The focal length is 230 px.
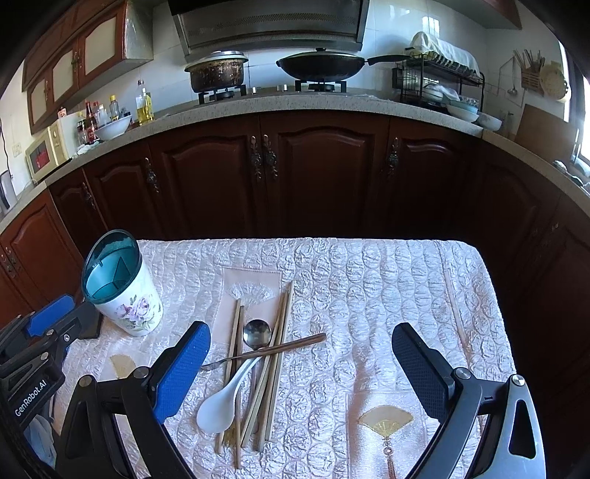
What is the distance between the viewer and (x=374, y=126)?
0.59 metres

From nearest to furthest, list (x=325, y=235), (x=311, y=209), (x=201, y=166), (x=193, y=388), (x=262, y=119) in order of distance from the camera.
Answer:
(x=193, y=388)
(x=262, y=119)
(x=201, y=166)
(x=311, y=209)
(x=325, y=235)

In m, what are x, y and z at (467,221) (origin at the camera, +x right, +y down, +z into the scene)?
(0.684, -0.165, 0.718)

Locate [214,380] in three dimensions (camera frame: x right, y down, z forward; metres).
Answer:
(-0.111, 0.159, 0.262)

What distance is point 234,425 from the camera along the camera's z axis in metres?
0.22

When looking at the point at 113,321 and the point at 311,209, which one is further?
the point at 311,209

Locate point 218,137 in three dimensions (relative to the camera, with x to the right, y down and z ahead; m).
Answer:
(-0.247, -0.392, 0.609)

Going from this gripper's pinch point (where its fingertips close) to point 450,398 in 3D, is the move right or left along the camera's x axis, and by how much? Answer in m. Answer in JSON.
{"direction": "right", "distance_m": 0.052}

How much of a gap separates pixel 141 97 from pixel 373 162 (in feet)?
3.73

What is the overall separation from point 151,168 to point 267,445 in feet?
2.83

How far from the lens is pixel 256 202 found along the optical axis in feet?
2.54

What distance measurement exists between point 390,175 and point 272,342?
671mm

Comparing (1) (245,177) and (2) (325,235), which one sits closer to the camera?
(1) (245,177)

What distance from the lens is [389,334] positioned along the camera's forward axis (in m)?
0.31

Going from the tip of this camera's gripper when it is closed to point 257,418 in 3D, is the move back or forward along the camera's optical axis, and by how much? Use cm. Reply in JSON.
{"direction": "forward", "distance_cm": 9.6}

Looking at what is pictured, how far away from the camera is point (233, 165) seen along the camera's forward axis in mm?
678

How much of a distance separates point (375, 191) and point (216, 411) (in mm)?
772

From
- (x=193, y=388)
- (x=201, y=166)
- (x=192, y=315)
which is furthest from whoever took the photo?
(x=201, y=166)

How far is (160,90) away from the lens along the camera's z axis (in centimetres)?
82.8

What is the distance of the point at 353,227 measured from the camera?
0.84 m

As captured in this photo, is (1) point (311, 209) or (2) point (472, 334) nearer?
(2) point (472, 334)

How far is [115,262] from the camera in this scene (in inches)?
11.65

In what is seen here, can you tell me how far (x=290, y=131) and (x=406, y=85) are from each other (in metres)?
0.83

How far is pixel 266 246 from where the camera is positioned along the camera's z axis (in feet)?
1.26

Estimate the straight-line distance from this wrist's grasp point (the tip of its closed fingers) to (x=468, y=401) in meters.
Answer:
0.10

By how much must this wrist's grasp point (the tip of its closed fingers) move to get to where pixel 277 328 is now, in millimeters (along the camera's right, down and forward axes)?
(-29, 59, 186)

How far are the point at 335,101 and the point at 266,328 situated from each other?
0.61 m
